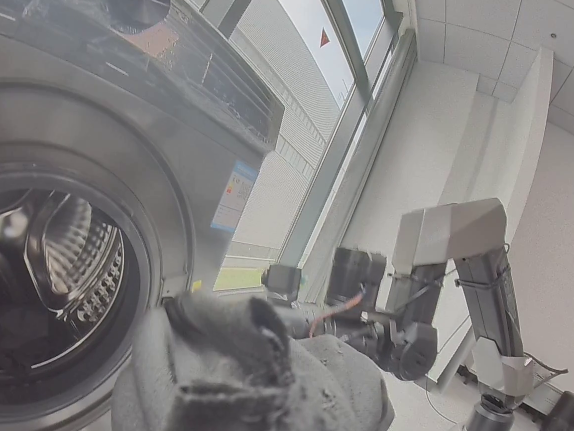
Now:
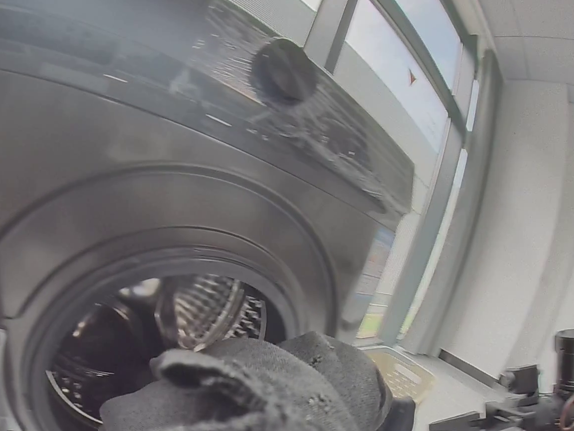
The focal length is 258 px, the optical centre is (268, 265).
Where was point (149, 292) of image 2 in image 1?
[18, 232]
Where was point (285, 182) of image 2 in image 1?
[128, 102]
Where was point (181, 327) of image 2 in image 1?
[55, 272]
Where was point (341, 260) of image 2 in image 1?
[194, 189]
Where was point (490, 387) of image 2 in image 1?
hidden
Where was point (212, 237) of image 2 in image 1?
[52, 152]
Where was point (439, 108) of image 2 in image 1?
[346, 72]
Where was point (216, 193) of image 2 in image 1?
[57, 109]
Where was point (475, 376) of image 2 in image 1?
hidden
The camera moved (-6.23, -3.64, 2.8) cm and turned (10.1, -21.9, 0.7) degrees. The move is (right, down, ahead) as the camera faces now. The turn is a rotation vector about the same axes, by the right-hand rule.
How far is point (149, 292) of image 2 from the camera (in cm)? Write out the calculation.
Match in image 1: (18, 232)
Lens distortion: too large to triangulate
Depth ≈ 48.9 cm
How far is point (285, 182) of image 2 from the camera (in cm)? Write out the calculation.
Match in image 1: (128, 102)
Lens distortion: too large to triangulate
Depth ≈ 23.9 cm
